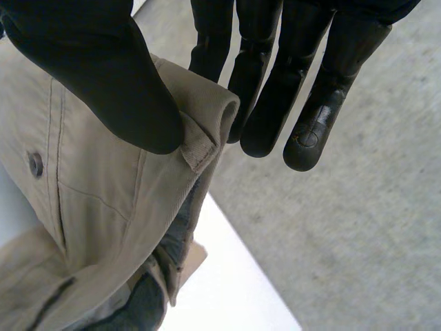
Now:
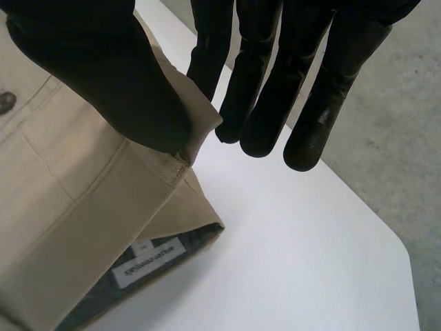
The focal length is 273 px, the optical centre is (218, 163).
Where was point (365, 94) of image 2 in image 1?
[314, 233]
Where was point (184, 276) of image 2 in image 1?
out of view
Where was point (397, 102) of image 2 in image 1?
[339, 245]
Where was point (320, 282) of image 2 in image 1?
out of view
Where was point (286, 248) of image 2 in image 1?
out of view
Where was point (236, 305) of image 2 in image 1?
out of view
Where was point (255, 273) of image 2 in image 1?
out of view
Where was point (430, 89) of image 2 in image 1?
[365, 241]
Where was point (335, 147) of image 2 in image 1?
[284, 275]
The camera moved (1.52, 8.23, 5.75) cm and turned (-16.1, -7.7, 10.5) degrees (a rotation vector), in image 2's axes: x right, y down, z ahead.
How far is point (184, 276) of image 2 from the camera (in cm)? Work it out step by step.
Same point in image 1: out of view, so can't triangulate
Depth ≈ 25.0 cm
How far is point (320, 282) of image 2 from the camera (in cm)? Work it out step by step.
Same point in image 1: out of view, so can't triangulate
Depth ≈ 35.5 cm
